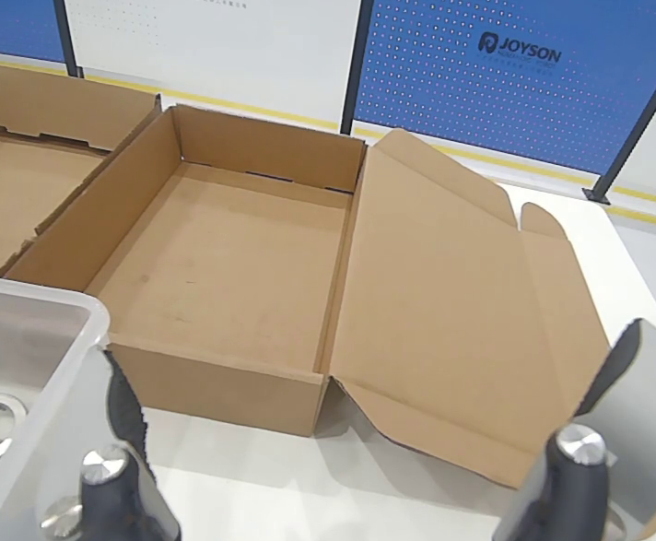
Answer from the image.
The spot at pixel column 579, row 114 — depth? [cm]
223
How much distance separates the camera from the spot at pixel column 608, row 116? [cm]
221
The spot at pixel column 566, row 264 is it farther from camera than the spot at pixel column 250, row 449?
Yes
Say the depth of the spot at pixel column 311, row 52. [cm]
228
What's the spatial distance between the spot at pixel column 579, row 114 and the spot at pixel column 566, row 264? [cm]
216
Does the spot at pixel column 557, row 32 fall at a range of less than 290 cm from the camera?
Yes
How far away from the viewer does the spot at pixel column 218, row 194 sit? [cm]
49
